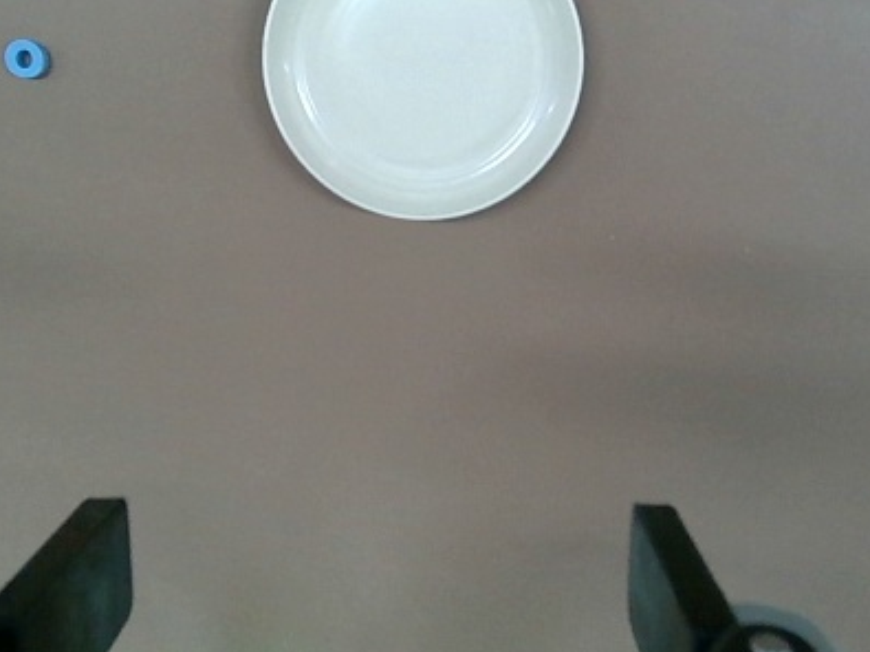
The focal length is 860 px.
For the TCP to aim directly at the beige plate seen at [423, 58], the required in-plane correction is 2 mm right and 113 mm up.
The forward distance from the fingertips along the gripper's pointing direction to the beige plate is 399 mm.
